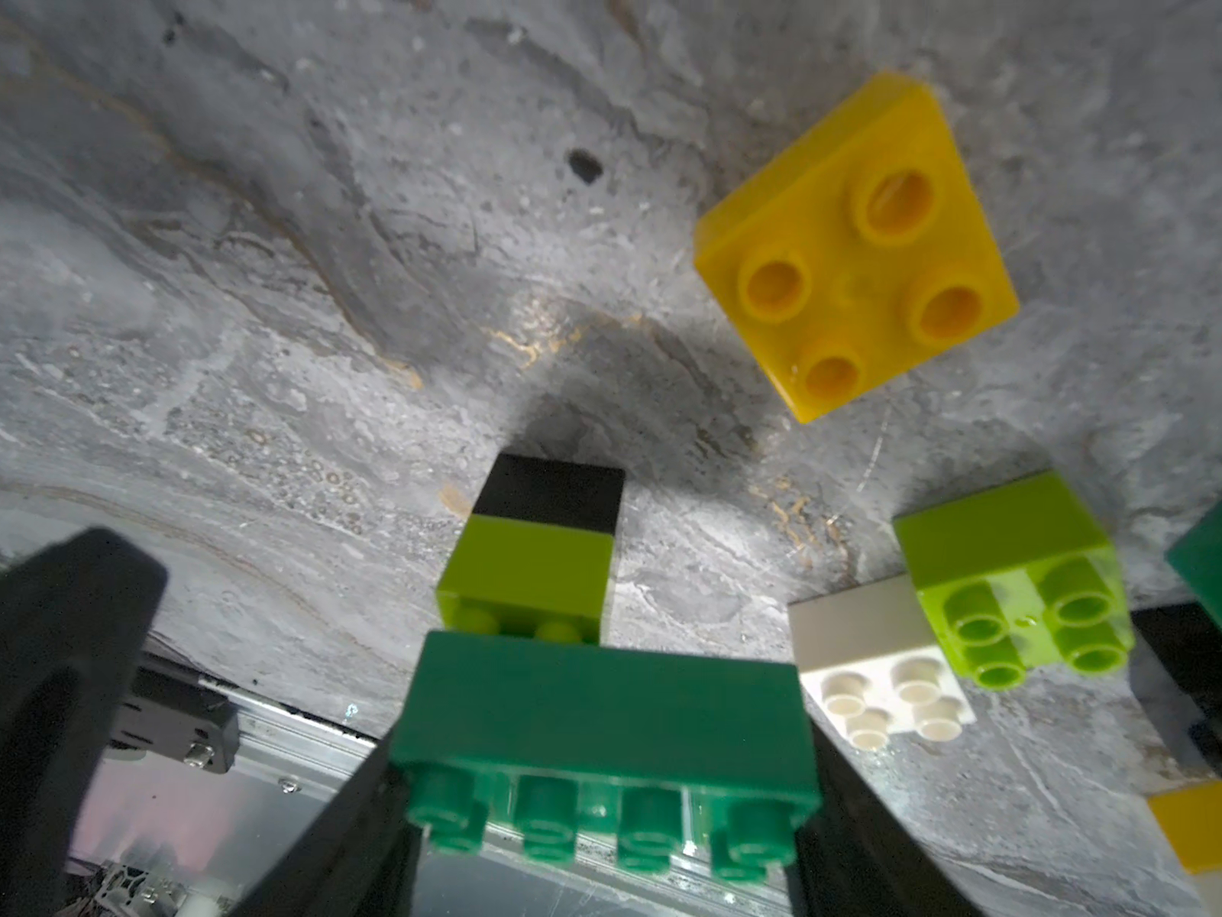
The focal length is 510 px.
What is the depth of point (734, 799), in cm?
7.0
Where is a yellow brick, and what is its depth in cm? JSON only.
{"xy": [850, 265], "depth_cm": 7.0}
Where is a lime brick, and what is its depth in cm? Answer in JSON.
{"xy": [1013, 558], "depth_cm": 9.7}
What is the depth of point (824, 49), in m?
0.072
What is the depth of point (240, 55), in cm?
8.1
